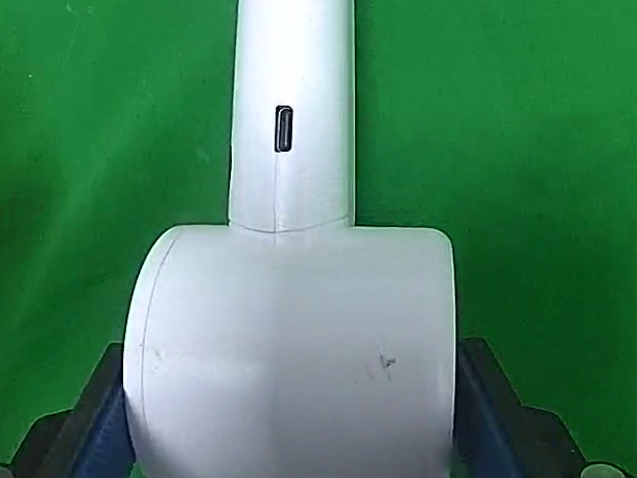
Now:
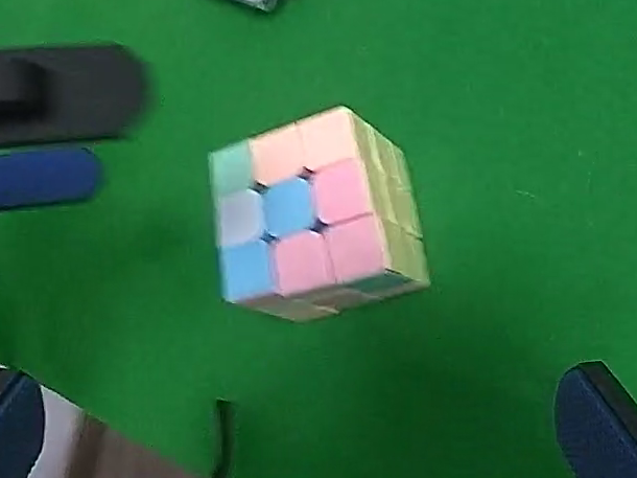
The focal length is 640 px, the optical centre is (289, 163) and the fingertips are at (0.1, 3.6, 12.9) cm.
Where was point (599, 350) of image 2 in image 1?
[166, 196]
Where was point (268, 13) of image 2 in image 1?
out of view
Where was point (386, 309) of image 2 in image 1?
out of view
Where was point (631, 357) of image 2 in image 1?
[176, 182]
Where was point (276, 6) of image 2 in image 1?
out of view
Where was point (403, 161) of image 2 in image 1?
out of view
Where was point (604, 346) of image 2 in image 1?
[161, 188]
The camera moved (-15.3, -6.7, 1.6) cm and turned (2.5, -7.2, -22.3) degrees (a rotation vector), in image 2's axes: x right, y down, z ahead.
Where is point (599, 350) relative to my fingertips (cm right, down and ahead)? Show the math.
Match in image 1: (166, 196)
Lens distortion: too large to triangulate
Estimated depth: about 21.5 cm
Right of the camera: about 11.8 cm
Down from the camera: about 7.1 cm
From the fingertips = (right, down, depth) - fingertips = (11.8, 7.1, 21.5) - (0.1, 3.6, 12.9) = (11.7, 3.5, 8.6) cm
Between the fingers? no
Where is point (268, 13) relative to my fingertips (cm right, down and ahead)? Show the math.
Match in image 1: out of view, so can't triangulate
Estimated depth: about 32.3 cm
Right of the camera = (x - centre x) * depth / focal length = (268 - 289) * 32.3 / 640 = -1.1 cm
Down from the camera = (y - centre y) * depth / focal length = (13 - 163) * 32.3 / 640 = -7.6 cm
From the fingertips = (right, down, depth) - fingertips = (-1.1, -7.6, 32.3) - (0.1, 3.6, 12.9) = (-1.2, -11.2, 19.4) cm
Between the fingers? no
